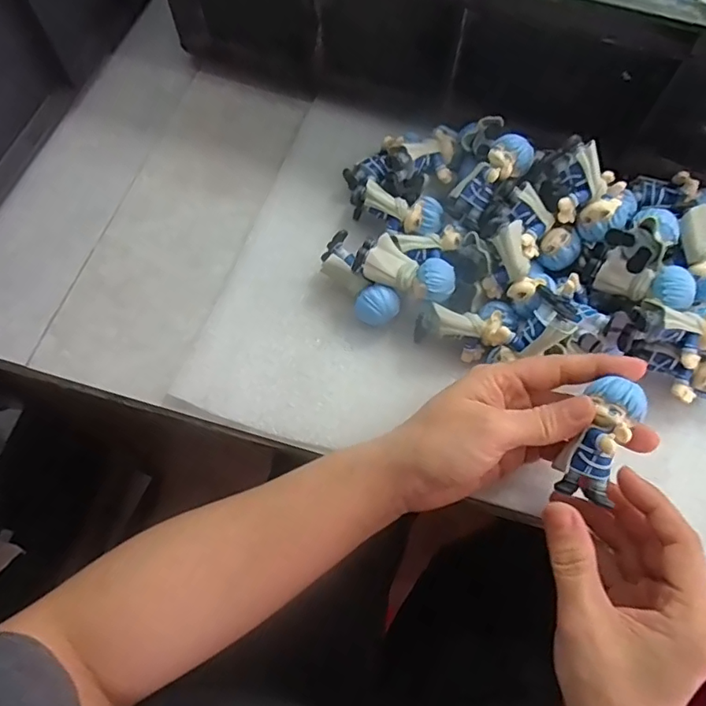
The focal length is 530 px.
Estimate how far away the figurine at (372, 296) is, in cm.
34.6
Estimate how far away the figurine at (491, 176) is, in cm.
33.8
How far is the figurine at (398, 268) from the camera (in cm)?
33.0
